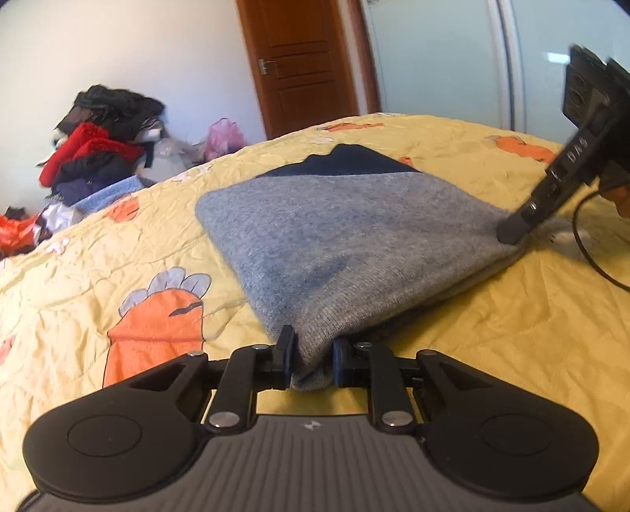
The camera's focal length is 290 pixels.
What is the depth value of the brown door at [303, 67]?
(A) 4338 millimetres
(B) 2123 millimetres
(B) 2123 millimetres
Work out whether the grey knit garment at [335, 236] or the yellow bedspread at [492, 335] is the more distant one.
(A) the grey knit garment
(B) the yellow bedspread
(A) the grey knit garment
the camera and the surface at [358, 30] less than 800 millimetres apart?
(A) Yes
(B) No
(B) No
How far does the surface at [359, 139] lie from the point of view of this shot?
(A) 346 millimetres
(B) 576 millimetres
(B) 576 millimetres
